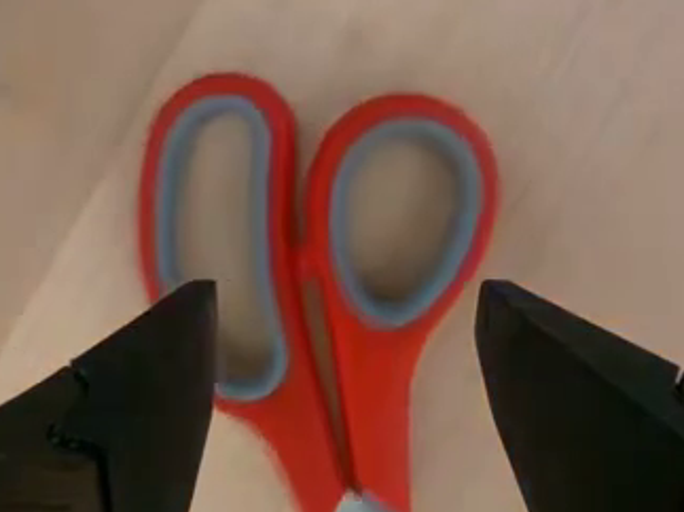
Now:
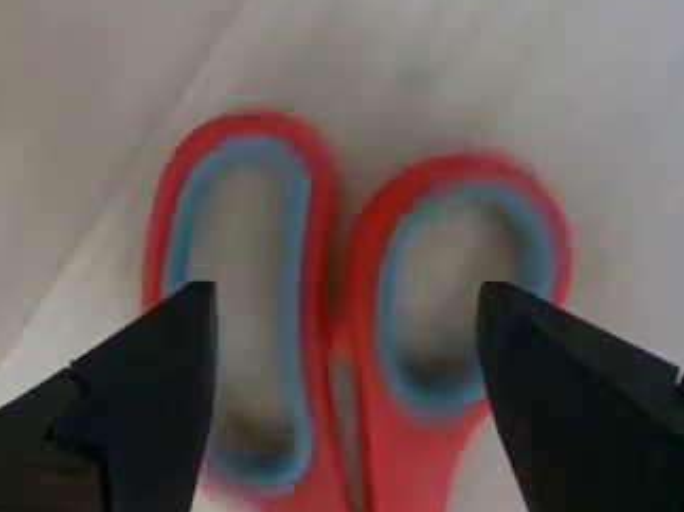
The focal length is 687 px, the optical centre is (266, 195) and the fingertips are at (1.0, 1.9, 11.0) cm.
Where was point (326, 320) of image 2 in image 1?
[293, 247]
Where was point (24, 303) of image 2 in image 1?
[41, 256]
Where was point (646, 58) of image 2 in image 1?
[556, 13]
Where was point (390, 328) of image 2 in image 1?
[348, 251]
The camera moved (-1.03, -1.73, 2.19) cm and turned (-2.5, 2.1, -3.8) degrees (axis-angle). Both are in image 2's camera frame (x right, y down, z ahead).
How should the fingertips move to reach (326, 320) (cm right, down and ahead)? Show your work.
In image 1: (293, 247)
Lens distortion: small
Without the rotation = (293, 247) rotated by (2.5, -2.1, 3.8) degrees = (265, 218)
Parallax in y = 218 − 320 = -102 px
Pixels from centre = 218 − 195 = 23 px
Depth = (focal length × move down − pixels from centre × move ahead) / parallax = (687 × (-1.73) − 23 × 2.19) / (-102) = (-1188.51 − 50.37) / (-102) = -1238.88 / (-102) = 12.1 cm
Right of the camera = (x − centre x) × depth / focal length = (326 − 266) × 12.1 / 687 = 1.1 cm
Down from the camera = (y − centre y) × depth / focal length = (320 − 195) × 12.1 / 687 = 2.2 cm
From the fingertips = (right, down, depth) − fingertips = (1.1, 2.2, 12.1) − (1.0, 1.9, 11.0) = (0.1, 0.3, 1.1) cm
Between the fingers? maybe
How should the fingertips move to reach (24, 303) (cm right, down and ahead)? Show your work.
In image 1: (41, 256)
Lens distortion: small
Without the rotation = (41, 256) rotated by (2.5, -2.1, 3.8) degrees = (11, 210)
Parallax in y = 210 − 303 = -93 px
Pixels from centre = 210 − 195 = 15 px
Depth = (focal length × move down − pixels from centre × move ahead) / parallax = (687 × (-1.73) − 15 × 2.19) / (-93) = (-1188.51 − 32.85) / (-93) = -1221.36 / (-93) = 13.1 cm
Right of the camera = (x − centre x) × depth / focal length = (24 − 266) × 13.1 / 687 = -4.6 cm
Down from the camera = (y − centre y) × depth / focal length = (303 − 195) × 13.1 / 687 = 2.1 cm
From the fingertips = (right, down, depth) − fingertips = (-4.6, 2.1, 13.1) − (1.0, 1.9, 11.0) = (-5.6, 0.2, 2.1) cm
Between the fingers? no
